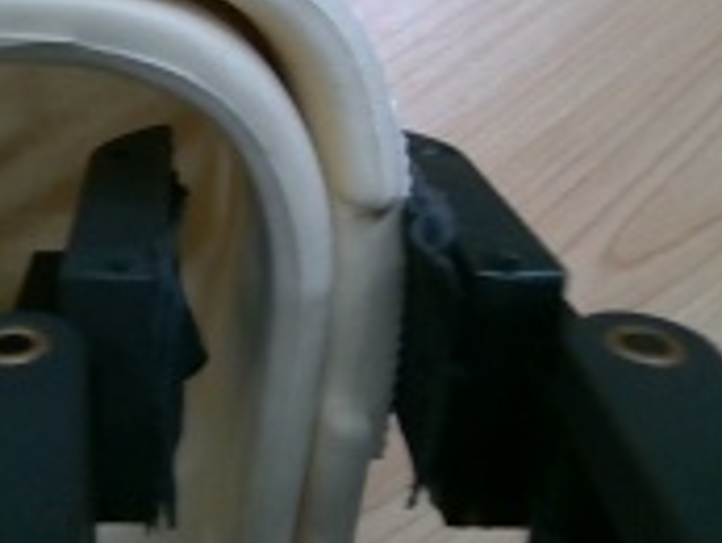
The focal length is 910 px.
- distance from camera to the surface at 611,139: 20.0 cm
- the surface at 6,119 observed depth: 15.8 cm
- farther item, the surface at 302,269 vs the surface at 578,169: the surface at 578,169
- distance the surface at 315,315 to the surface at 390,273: 0.9 cm
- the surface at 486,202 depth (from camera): 9.3 cm
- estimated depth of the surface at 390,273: 9.3 cm
